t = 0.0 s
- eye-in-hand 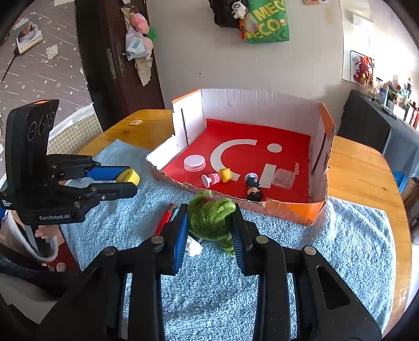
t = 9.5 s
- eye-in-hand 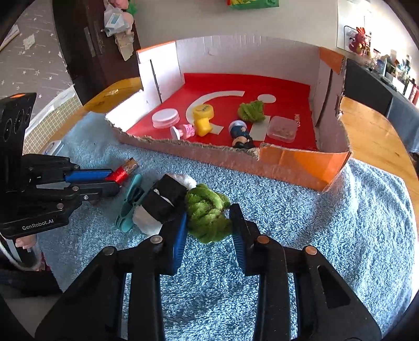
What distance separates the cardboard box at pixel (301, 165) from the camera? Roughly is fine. Roughly 104 mm.
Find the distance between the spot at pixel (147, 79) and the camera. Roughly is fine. Roughly 230 mm.
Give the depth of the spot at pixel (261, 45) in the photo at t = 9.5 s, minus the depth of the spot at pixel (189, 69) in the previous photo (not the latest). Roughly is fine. -1111 mm.
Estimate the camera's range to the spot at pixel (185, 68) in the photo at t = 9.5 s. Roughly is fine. Roughly 292 mm.
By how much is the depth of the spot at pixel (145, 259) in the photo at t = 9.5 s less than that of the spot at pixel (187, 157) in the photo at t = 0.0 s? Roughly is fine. 239 mm.
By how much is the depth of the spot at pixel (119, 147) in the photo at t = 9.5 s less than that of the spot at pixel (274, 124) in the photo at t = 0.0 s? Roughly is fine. 117 mm.
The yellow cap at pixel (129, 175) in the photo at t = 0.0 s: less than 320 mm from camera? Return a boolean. True
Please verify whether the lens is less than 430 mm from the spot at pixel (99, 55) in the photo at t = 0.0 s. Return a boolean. False
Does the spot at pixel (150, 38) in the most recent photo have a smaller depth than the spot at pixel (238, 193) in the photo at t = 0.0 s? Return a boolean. False
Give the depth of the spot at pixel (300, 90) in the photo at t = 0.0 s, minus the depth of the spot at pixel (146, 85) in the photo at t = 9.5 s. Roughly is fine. 754 mm.
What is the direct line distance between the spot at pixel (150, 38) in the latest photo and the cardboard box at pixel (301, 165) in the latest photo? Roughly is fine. Roughly 1705 mm.
